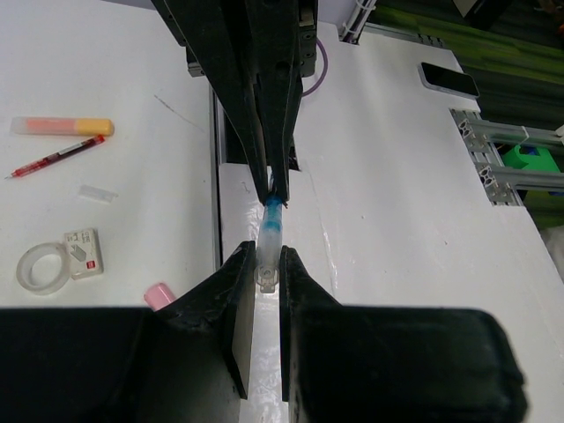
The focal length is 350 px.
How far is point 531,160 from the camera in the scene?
74.0cm

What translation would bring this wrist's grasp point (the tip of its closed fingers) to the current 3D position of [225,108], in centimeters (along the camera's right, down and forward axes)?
(-2.2, -6.9, 2.2)

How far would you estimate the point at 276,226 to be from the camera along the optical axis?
0.16 metres

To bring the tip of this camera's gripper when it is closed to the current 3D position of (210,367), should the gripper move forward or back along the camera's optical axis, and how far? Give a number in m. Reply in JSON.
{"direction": "back", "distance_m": 0.091}

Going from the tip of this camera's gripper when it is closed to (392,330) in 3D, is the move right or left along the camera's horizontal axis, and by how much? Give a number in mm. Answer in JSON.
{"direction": "right", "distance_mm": 17}

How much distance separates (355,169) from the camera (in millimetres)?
590

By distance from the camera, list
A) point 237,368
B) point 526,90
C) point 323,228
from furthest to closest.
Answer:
point 526,90, point 323,228, point 237,368

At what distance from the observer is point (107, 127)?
1.546 ft

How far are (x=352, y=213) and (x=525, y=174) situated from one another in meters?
0.41

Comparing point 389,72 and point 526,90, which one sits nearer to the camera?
point 389,72

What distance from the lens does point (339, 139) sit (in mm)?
611

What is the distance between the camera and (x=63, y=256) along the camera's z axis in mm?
379

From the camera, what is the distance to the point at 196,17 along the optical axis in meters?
0.14

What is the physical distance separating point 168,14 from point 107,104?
1.379ft

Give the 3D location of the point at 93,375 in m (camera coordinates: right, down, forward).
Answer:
(-0.017, 0.014, 0.031)

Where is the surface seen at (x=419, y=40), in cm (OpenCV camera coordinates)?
(34.3, -43.1, 85.2)

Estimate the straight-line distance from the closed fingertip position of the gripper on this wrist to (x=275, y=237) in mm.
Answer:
8

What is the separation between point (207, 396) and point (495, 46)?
3.60 meters

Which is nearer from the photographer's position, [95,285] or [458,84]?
[95,285]

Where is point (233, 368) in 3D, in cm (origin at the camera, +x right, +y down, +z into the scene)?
(-1.2, 3.8, 8.5)

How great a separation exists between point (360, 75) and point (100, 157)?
0.52 metres

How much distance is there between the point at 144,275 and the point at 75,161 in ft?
0.60

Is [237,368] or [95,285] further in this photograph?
[95,285]

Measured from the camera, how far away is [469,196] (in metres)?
0.64

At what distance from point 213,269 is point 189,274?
0.099 feet

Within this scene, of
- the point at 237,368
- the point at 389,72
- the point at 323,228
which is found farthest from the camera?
the point at 389,72

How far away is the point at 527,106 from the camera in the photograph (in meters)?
2.54
